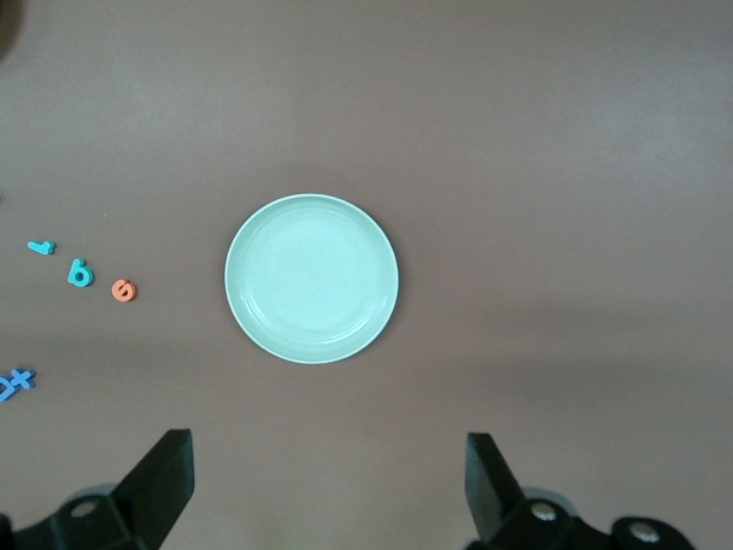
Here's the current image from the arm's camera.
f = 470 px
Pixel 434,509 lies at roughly 61.0 cm from the camera.
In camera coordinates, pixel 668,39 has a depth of 50.0 cm.
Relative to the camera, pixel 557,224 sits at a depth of 53.9 cm.
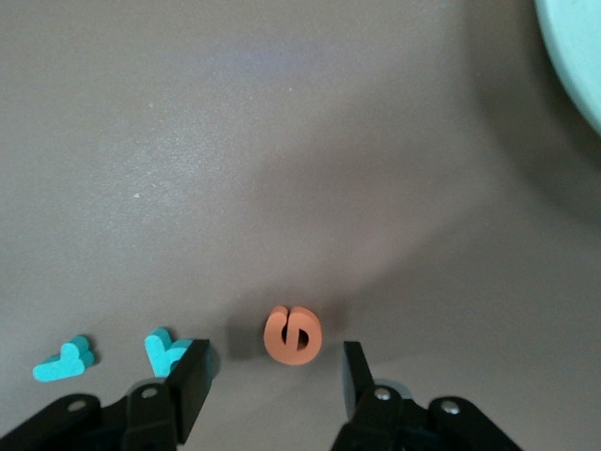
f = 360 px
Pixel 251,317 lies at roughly 16.6 cm from the camera.
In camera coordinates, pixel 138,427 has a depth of 9.5 cm.
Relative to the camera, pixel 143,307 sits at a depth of 16.8 cm.
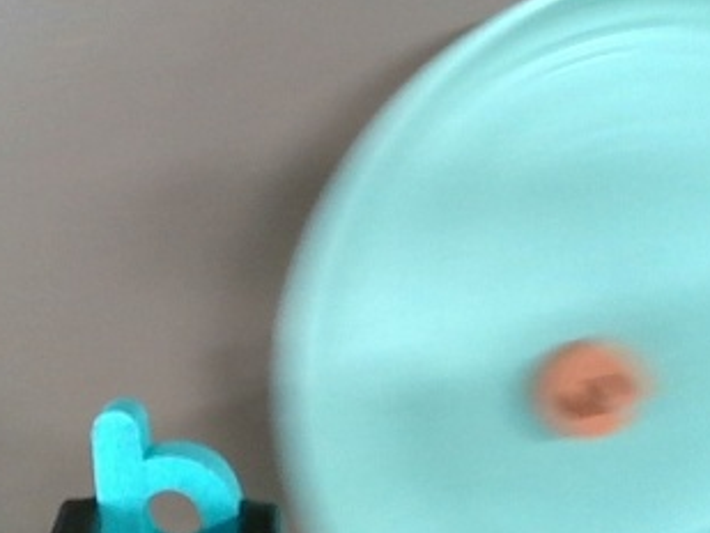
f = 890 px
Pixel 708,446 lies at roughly 26.0 cm from the camera.
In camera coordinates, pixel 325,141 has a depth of 22.7 cm.
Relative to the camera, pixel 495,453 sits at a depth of 24.6 cm.
